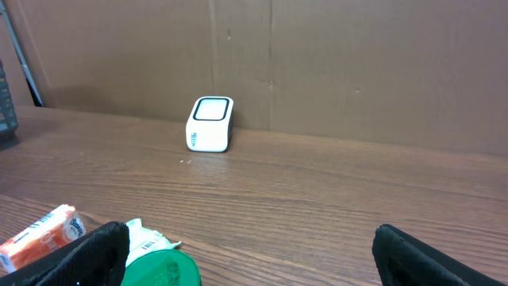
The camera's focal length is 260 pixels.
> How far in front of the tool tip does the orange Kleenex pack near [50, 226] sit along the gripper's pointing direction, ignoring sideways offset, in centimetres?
Roughly 11.2 cm
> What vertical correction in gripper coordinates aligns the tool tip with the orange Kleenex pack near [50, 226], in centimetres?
Down 10.0 cm
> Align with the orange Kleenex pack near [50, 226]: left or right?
Left
